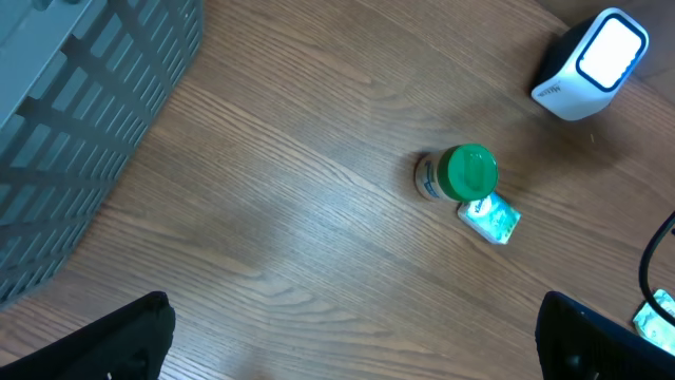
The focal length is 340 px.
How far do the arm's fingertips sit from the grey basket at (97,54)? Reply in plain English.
Approximately 7.8 in.
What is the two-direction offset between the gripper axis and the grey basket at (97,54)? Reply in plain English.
You'd move 5.3 in left and 2.3 in up.
